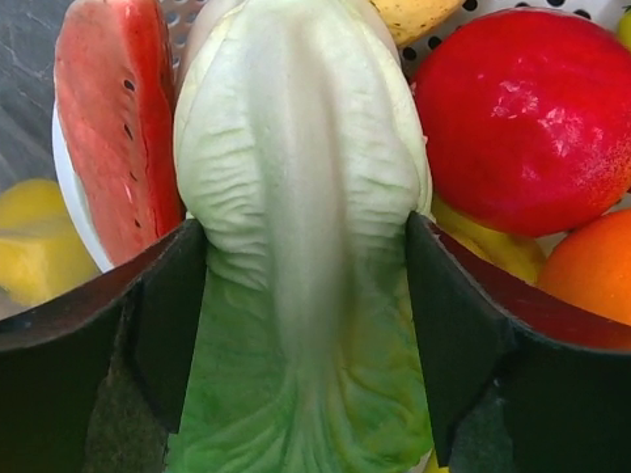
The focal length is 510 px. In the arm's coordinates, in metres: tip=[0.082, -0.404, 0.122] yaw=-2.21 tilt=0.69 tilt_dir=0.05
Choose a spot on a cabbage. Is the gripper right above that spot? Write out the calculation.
Cabbage: pixel (299, 135)
Spot straight below the gripper: (306, 225)
Error right in the image ≈ 0.009 m
Error up in the image ≈ 0.034 m
Image right, in the arm's axes = (cos(yaw), sin(yaw)) = (cos(-2.21), sin(-2.21)) = (-0.597, -0.803)
Image up, in the arm's axes = (-sin(yaw), cos(yaw)) = (0.803, -0.597)
Move = error right × image right + error up × image up = 0.009 × (-0.597, -0.803) + 0.034 × (0.803, -0.597) = (0.022, -0.028) m
Goal = tip + move = (0.082, -0.404) + (0.022, -0.028) = (0.104, -0.432) m
Length of the move = √(0.022² + (-0.028)²) = 0.036 m
Lined up (within 0.02 m)? 0.036 ≥ 0.02, so no
